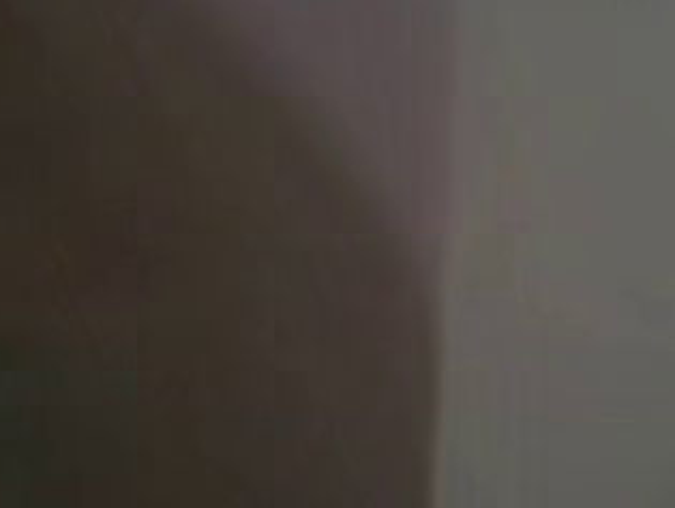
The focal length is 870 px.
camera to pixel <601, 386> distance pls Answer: approx. 110 millimeters
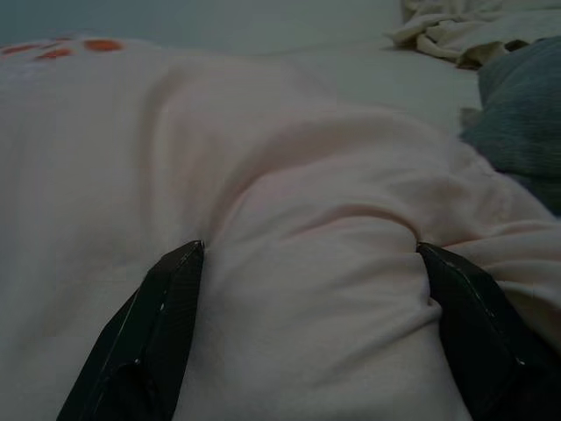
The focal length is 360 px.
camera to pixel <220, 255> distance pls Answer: approx. 104 millimeters
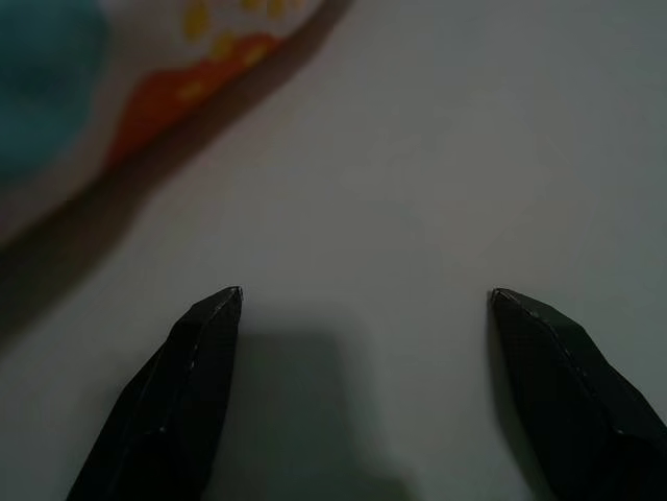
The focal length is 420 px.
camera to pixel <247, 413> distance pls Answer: approx. 98 millimeters
